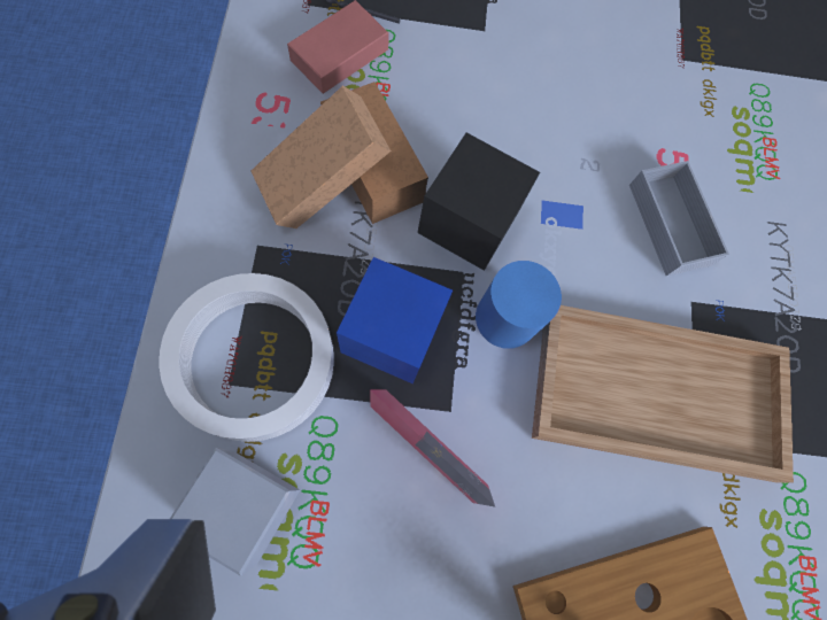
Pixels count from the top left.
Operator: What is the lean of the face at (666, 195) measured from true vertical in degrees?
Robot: 90°
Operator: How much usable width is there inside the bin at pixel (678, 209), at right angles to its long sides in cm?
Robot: 3.2 cm
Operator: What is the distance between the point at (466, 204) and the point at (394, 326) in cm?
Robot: 8.6 cm
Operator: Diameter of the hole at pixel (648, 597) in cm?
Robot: 1.5 cm
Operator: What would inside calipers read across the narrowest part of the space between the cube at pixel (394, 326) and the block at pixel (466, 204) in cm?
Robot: 4.2 cm
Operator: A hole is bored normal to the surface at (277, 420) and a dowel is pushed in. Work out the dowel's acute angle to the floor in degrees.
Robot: 89°
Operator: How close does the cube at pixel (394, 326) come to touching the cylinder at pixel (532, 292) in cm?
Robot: 2.2 cm
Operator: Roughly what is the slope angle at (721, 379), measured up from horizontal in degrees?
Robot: 0°
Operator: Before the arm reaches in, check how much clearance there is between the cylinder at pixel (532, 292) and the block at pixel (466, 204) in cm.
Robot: 1.5 cm
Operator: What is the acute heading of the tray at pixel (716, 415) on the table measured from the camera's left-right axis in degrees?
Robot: 10°
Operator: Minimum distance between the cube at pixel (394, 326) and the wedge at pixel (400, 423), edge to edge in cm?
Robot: 1.0 cm
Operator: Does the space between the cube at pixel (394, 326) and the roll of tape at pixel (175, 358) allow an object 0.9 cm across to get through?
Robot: no
